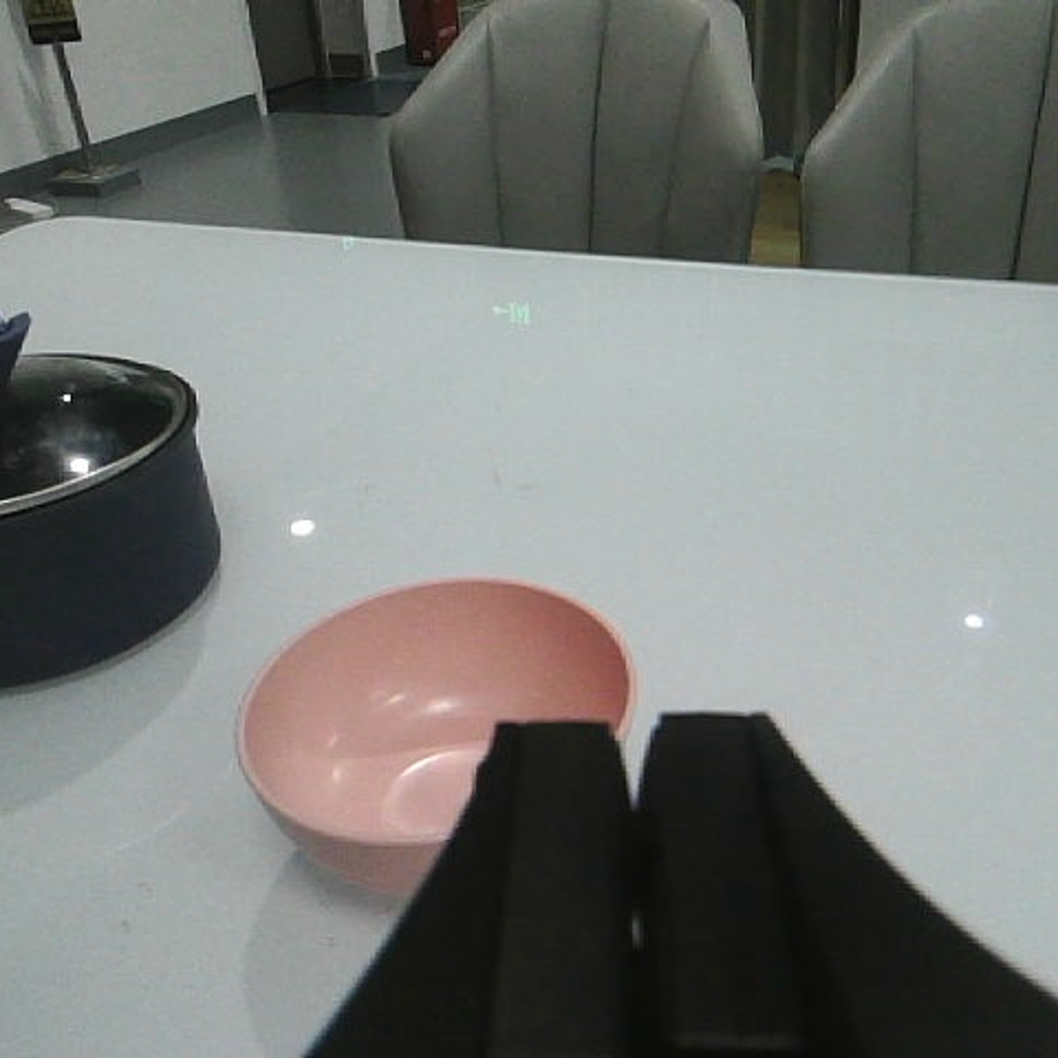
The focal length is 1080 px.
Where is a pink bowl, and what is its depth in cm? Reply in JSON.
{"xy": [366, 721], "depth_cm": 40.0}
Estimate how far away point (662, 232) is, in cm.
127.6
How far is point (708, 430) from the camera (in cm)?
65.0
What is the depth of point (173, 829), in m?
0.399
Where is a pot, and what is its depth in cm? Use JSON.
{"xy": [65, 527], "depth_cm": 43.7}
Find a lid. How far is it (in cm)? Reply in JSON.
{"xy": [73, 419], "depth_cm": 47.4}
